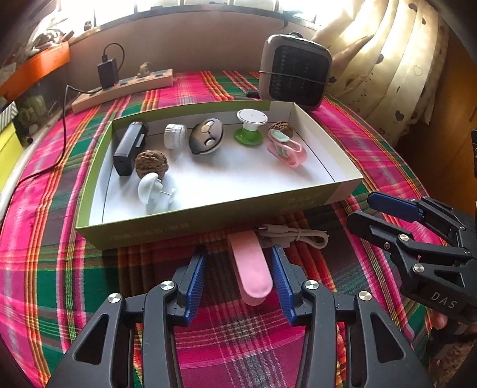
What's the pink clip at column 250, row 268's width, in cm? Roughly is fine. Format: JSON
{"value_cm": 2}

So how far away from us is the pink clip at column 250, row 268 in this picture, in cm? Roughly is fine. Format: JSON
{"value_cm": 10}

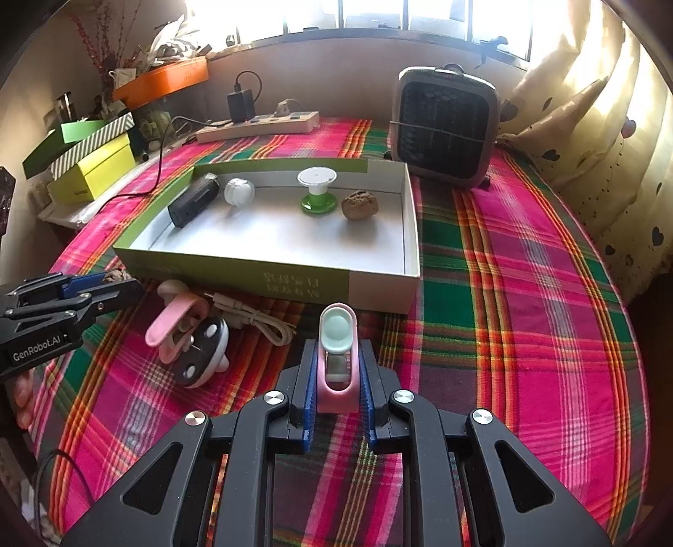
So how far away from us is the small heater at column 445, row 111 in this picture, in cm? Roughly is fine. Format: JSON
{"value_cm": 20}

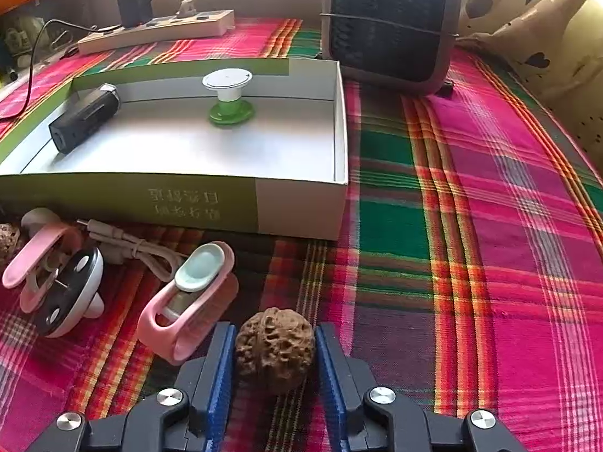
So how far away from us is the grey square fan heater at column 390, row 2 in this picture, in cm? Roughly is fine. Format: JSON
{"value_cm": 20}

